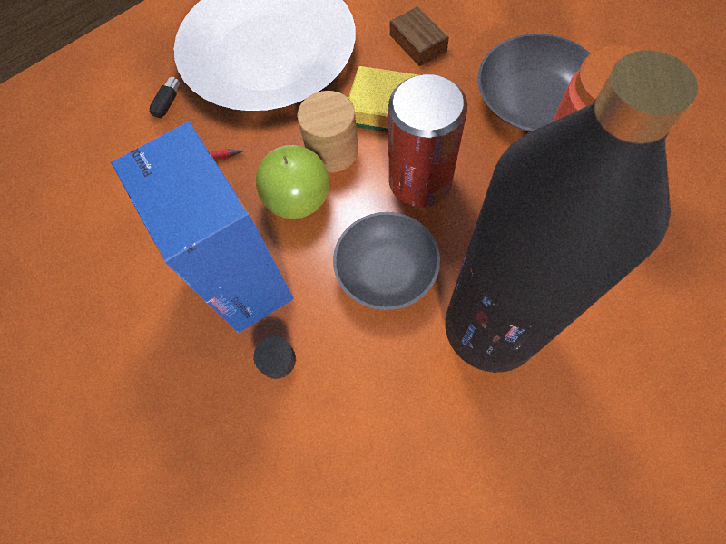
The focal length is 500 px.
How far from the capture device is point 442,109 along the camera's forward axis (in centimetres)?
41.6

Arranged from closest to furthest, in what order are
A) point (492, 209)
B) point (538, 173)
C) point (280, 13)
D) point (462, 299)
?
point (538, 173) → point (492, 209) → point (462, 299) → point (280, 13)

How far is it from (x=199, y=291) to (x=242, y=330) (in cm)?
11.1

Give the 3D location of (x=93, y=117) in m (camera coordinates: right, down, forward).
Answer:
(-0.313, -0.180, 0.587)

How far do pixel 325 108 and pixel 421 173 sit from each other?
121 mm

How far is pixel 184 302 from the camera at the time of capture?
49.3 centimetres

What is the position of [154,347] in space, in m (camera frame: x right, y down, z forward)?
(-0.197, 0.072, 0.477)

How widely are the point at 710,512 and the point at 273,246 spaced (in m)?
0.441

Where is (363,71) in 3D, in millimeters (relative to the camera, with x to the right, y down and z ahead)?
(1, -221, 556)

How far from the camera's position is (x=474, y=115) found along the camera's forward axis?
56.1cm

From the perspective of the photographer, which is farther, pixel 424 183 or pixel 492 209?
pixel 424 183

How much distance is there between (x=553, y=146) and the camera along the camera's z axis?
22.2 cm

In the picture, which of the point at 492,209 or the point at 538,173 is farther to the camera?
the point at 492,209

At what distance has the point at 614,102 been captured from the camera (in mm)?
184

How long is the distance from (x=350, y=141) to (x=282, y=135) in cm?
9.6

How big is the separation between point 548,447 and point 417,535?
5.16 inches

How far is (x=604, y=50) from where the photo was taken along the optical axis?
405 millimetres

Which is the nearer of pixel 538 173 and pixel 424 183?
pixel 538 173

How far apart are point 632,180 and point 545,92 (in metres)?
0.405

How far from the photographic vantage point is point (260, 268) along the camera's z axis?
0.401 metres

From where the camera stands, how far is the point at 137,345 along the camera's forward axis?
1.571 feet

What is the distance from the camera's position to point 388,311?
18.88 inches

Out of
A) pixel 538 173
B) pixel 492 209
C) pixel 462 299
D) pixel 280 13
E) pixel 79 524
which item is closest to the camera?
pixel 538 173
